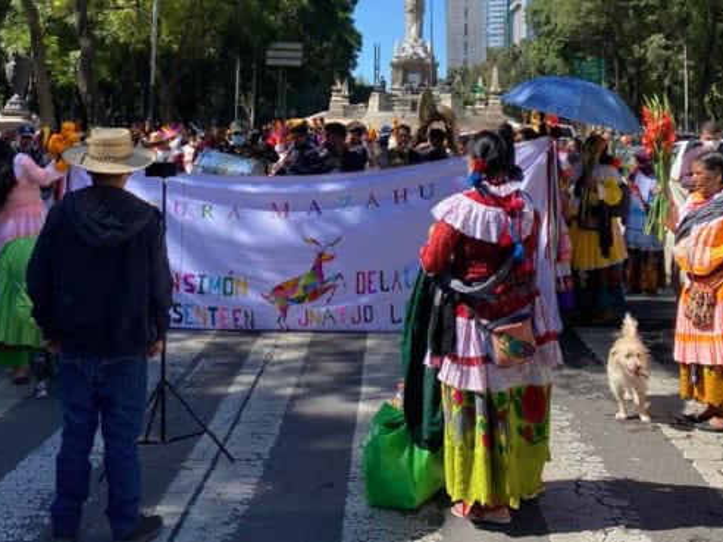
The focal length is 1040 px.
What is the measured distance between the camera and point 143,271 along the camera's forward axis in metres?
4.49

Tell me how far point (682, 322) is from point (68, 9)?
101 ft

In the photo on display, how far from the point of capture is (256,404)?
24.3 feet

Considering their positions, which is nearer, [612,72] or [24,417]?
[24,417]

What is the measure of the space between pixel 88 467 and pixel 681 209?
4.25m

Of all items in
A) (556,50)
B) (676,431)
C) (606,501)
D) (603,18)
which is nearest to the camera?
(606,501)

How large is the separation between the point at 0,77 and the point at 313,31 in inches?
718

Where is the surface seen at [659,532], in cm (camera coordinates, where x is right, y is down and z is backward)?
(142, 125, -502)

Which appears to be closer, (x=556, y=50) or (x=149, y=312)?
(x=149, y=312)

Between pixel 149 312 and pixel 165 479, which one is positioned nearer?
pixel 149 312

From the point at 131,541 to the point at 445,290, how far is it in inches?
73.2

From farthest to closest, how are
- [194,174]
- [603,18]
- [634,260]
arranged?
[603,18] > [634,260] > [194,174]

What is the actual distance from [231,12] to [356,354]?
97.6 ft

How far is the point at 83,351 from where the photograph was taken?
14.7 feet

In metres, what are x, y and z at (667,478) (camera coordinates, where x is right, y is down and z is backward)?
(1.71, 1.16, -5.85)

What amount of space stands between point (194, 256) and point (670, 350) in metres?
4.44

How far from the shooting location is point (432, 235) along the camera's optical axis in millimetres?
4895

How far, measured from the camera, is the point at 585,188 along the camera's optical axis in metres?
10.0

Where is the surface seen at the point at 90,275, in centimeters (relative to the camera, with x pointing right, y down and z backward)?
(-116, 2, -442)

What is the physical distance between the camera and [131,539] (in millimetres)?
4713

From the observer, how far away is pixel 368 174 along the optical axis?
9.61m

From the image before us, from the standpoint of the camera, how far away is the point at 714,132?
1127 cm

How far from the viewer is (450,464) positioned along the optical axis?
16.3ft
